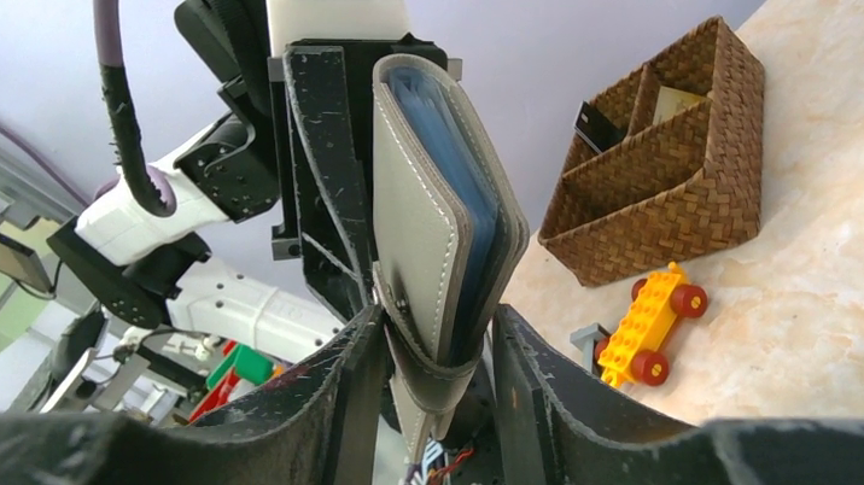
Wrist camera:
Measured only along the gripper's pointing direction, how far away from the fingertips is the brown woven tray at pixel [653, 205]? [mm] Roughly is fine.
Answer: 225 millimeters.
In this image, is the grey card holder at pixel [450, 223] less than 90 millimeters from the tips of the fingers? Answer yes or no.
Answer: Yes.
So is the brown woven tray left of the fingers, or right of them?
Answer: Right.
